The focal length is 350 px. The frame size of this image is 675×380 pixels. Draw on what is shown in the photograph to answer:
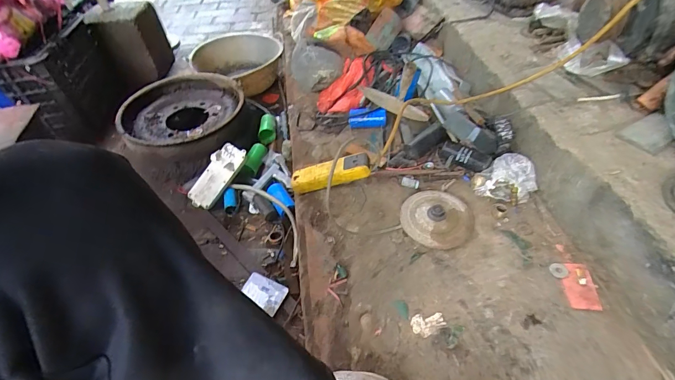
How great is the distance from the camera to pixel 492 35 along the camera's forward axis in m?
0.985

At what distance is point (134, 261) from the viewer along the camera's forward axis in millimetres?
197

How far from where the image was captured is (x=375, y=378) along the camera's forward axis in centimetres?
50.3

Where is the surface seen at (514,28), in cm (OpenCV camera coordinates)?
(50.2, -45.8, 100.4)

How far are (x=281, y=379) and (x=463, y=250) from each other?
483 mm

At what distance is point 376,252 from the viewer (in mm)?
718

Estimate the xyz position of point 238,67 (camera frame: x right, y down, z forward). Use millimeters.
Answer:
(-488, -605, 1747)

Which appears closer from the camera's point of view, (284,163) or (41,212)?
(41,212)

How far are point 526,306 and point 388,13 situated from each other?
3.156ft

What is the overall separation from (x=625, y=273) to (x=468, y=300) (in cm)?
24.8

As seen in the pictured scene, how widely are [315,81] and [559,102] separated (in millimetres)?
682

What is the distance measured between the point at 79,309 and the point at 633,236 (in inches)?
27.64

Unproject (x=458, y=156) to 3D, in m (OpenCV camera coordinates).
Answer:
(0.282, -0.078, 0.824)

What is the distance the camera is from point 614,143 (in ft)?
2.086

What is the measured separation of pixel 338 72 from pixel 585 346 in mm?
906

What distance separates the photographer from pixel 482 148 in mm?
807

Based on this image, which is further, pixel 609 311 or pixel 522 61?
pixel 522 61

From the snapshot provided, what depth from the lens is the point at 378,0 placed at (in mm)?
1156

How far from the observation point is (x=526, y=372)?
540 millimetres

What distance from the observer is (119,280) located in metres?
0.190

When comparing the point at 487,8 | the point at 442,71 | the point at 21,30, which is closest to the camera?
the point at 442,71

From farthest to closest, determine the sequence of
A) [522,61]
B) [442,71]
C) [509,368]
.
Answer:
[442,71], [522,61], [509,368]

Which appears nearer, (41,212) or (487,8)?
(41,212)
